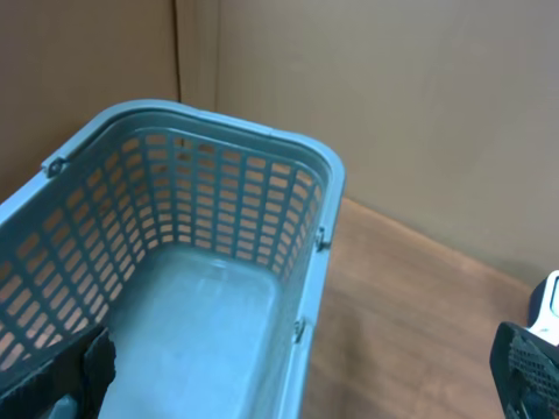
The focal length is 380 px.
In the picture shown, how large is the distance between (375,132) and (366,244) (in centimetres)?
22.6

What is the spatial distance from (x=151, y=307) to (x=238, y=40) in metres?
0.544

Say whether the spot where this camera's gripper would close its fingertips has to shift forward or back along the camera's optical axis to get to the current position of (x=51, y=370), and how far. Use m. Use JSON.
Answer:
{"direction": "back", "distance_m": 0.019}

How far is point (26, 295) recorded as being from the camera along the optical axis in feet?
1.311

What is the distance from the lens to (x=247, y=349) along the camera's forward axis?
54.3cm

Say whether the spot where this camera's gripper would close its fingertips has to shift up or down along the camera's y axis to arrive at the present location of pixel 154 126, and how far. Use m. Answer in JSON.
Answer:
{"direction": "up", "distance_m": 0.144}

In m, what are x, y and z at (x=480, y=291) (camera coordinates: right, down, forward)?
(0.387, 0.158, 0.700)

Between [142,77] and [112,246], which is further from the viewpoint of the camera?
[142,77]

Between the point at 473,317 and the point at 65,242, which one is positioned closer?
the point at 65,242

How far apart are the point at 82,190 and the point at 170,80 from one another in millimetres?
394

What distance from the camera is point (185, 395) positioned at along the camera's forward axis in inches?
19.45

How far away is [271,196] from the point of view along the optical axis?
54.9 cm

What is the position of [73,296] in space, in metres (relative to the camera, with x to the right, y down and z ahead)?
(-0.245, 0.104, 0.466)

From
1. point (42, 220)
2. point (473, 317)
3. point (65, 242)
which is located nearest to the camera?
point (42, 220)

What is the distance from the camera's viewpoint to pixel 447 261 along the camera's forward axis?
2.455ft

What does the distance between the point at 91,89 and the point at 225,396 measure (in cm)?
50.4

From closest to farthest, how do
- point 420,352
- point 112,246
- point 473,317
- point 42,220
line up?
point 42,220 → point 112,246 → point 420,352 → point 473,317

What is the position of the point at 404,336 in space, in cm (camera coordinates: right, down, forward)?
(20.9, 21.2, 61.4)

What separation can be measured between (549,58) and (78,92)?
27.72 inches

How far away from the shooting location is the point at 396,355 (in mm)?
588

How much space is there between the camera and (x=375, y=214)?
82.5 cm

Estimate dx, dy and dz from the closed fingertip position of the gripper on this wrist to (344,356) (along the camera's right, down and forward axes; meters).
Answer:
(0.095, 0.194, 0.482)

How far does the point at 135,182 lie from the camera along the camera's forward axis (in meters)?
0.539

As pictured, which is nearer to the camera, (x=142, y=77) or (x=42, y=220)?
(x=42, y=220)

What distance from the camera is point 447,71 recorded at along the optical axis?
1.982 ft

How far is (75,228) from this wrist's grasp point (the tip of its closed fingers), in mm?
418

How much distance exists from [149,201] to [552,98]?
2.071ft
